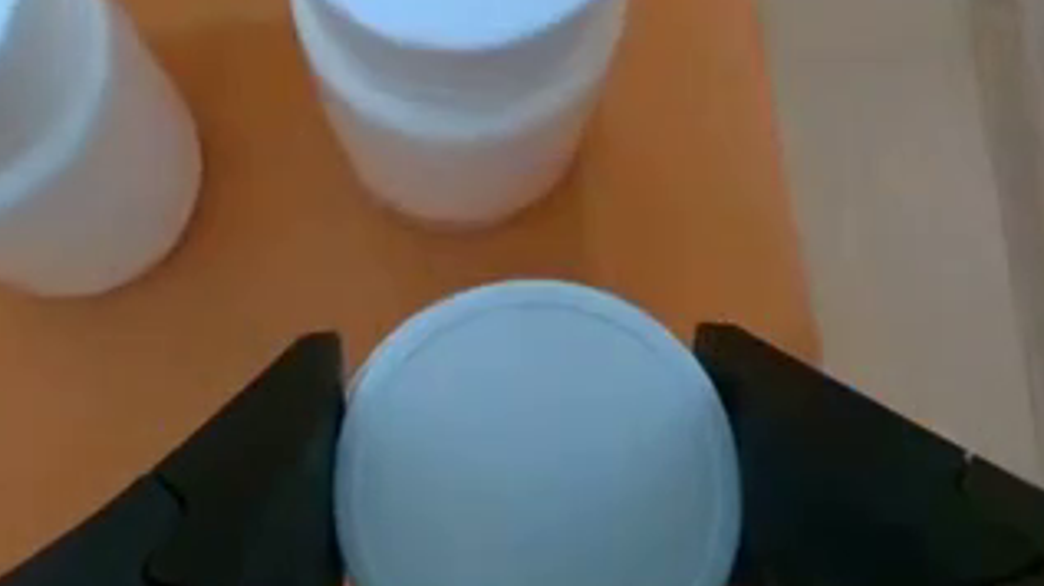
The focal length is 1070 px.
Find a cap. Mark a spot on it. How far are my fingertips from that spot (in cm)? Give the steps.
Where the fingertips would meet: at (510, 365), depth ≈ 11.0 cm
Cap: at (538, 459), depth ≈ 8.6 cm
Forward = object depth − fingertip depth = 8.6 − 11.0 = -2.4 cm
Right of the fingertips ≈ 0.0 cm
Down from the fingertips ≈ 0.4 cm
Distance = √(forward² + right² + down²) = √((-2.4)² + 0.0² + 0.4²) = 2.4 cm
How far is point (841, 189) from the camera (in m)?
0.165
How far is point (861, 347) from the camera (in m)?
0.159
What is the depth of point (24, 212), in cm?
12.2
